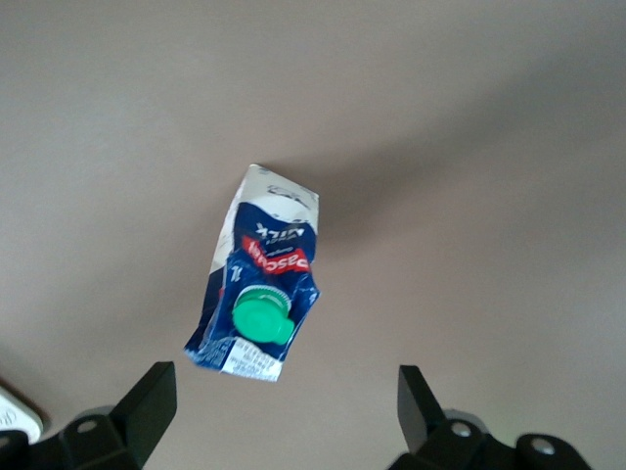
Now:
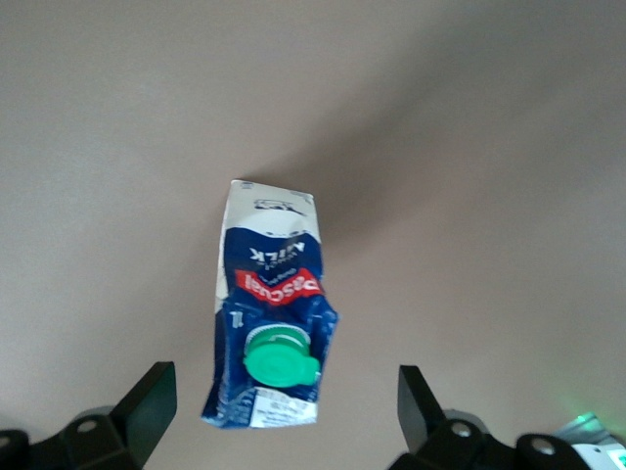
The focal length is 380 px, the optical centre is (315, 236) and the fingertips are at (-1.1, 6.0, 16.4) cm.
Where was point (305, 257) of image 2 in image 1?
[302, 241]
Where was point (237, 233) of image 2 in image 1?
[247, 208]
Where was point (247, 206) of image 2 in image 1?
[261, 188]
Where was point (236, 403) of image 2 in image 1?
[215, 347]
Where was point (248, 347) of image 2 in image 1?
[240, 299]
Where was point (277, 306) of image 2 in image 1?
[270, 274]
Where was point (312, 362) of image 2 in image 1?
[288, 325]
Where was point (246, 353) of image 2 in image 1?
[236, 304]
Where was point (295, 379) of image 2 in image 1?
[271, 336]
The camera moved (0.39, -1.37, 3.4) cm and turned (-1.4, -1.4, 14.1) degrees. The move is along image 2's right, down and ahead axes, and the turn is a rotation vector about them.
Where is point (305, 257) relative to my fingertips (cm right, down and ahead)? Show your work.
In image 1: (302, 241)
Lens distortion: small
With the camera's turn undone = (302, 241) rotated by (1.4, 1.4, -14.1) degrees = (312, 234)
Disparity in y = 234 - 257 = -23 px
Pixels from centre = 234 - 236 = -2 px
Depth = (focal length * move down - pixels from centre * move ahead) / disparity = (380 * (-1.37) - (-2) * 3.4) / (-23) = (-520.6 - (-6.8)) / (-23) = -513.8 / (-23) = 22.3 cm
Right of the camera = (x - centre x) * depth / focal length = (305 - 315) * 22.3 / 380 = -0.6 cm
Down from the camera = (y - centre y) * depth / focal length = (257 - 236) * 22.3 / 380 = 1.2 cm
From the fingertips = (right, down, depth) - fingertips = (-0.6, 1.2, 22.3) - (-1.1, 6.0, 16.4) = (0.5, -4.8, 5.9) cm
If I closed now, would that point be between the fingertips? no
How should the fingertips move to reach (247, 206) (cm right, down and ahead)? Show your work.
In image 1: (261, 188)
Lens distortion: small
With the camera's turn undone = (261, 188) rotated by (1.4, 1.4, -14.1) degrees = (259, 192)
Disparity in y = 192 - 206 = -14 px
Pixels from centre = 192 - 236 = -44 px
Depth = (focal length * move down - pixels from centre * move ahead) / disparity = (380 * (-1.37) - (-44) * 3.4) / (-14) = (-520.6 - (-149.6)) / (-14) = -371 / (-14) = 26.5 cm
Right of the camera = (x - centre x) * depth / focal length = (247 - 315) * 26.5 / 380 = -4.7 cm
Down from the camera = (y - centre y) * depth / focal length = (206 - 236) * 26.5 / 380 = -2.1 cm
From the fingertips = (right, down, depth) - fingertips = (-4.7, -2.1, 26.5) - (-1.1, 6.0, 16.4) = (-3.6, -8.1, 10.1) cm
If I closed now, would that point be between the fingertips? no
